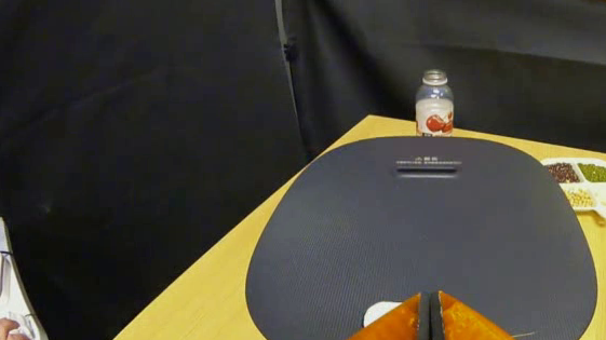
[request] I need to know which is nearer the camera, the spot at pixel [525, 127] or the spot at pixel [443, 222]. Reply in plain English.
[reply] Going with the spot at pixel [443, 222].
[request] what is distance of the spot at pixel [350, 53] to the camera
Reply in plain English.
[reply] 781 mm.
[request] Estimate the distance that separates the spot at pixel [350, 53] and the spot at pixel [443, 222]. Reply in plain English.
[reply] The distance is about 680 mm.
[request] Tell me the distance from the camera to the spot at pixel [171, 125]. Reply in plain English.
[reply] 786 mm.
